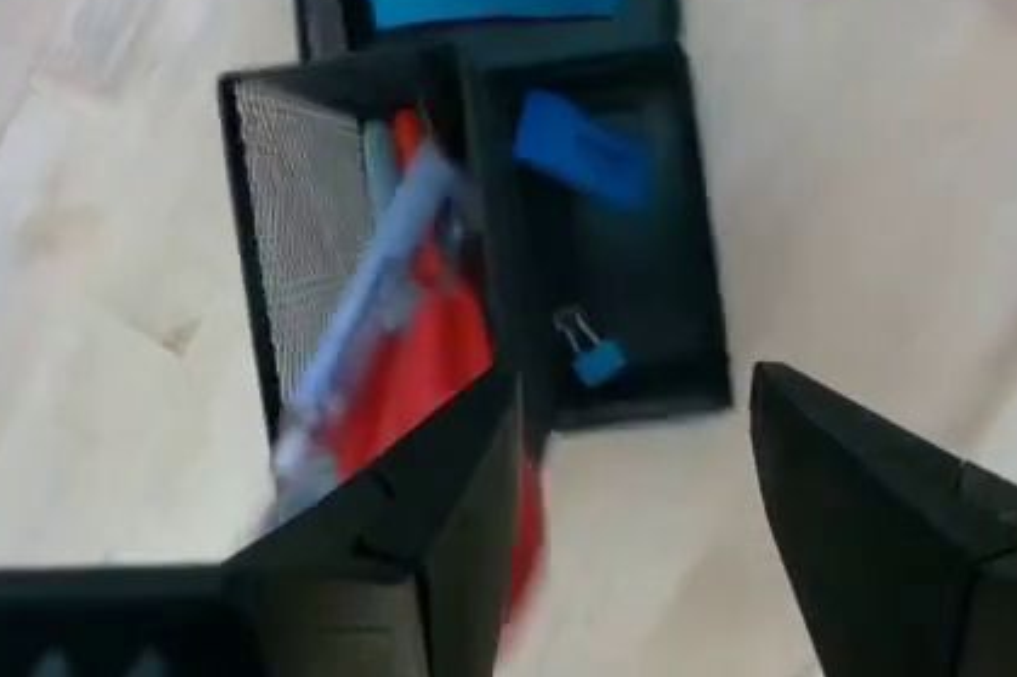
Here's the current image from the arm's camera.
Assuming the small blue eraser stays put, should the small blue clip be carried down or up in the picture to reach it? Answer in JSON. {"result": "up"}
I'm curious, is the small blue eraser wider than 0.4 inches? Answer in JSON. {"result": true}
